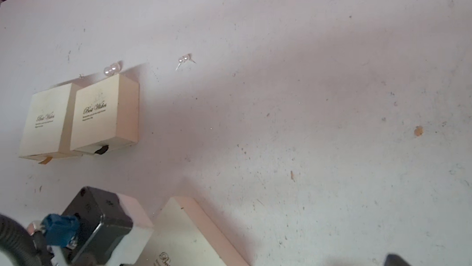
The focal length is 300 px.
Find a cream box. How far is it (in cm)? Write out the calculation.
Location: (46, 132)
Edges: (47, 90), (50, 157)
Apparent span = sqrt((50 - 47)^2 + (157 - 90)^2) = 67 px
Physical span: about 9.8 cm
Distance from the camera = focal length * physical span / apparent span = 300 * 9.8 / 67 = 43.9 cm
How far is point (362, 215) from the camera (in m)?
0.245
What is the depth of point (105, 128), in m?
0.360
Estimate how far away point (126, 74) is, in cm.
43.0
